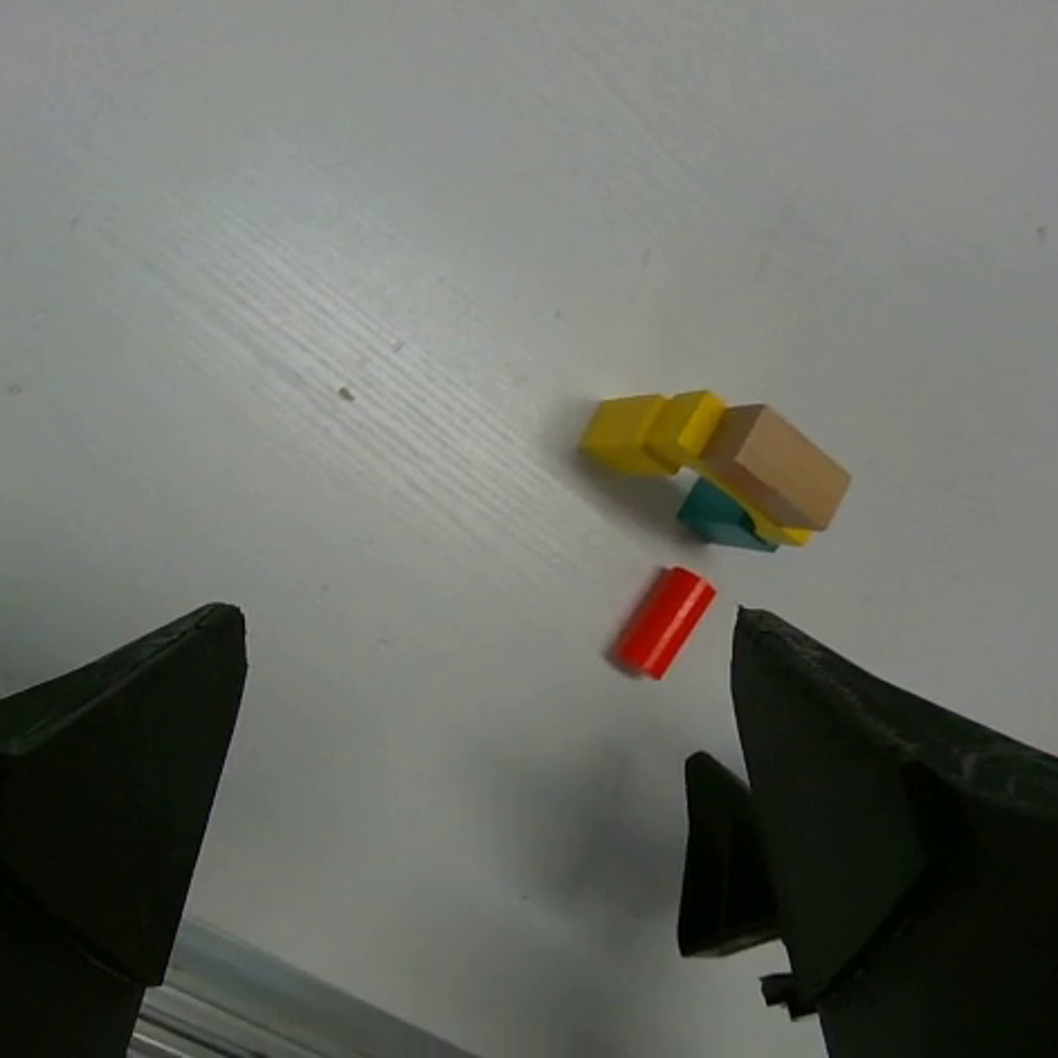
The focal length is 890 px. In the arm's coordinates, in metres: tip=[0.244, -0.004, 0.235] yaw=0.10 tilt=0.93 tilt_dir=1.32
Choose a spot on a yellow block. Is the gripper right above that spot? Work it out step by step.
Yellow block: at (683, 427)
Going straight down, the gripper lands at: (270, 549)
Error right in the image ≈ 0.141 m
Error up in the image ≈ 0.048 m
Image right, in the arm's axes = (cos(yaw), sin(yaw)) = (cos(0.10), sin(0.10)) = (0.995, 0.100)
Image up, in the arm's axes = (-sin(yaw), cos(yaw)) = (-0.100, 0.995)
Move = error right × image right + error up × image up = 0.141 × (0.995, 0.100) + 0.048 × (-0.100, 0.995) = (0.135, 0.062) m
Goal = tip + move = (0.244, -0.004) + (0.135, 0.062) = (0.379, 0.058) m
Length of the move = √(0.135² + 0.062²) = 0.149 m
Lined up (within 0.02 m)? 0.149 ≥ 0.02, so no
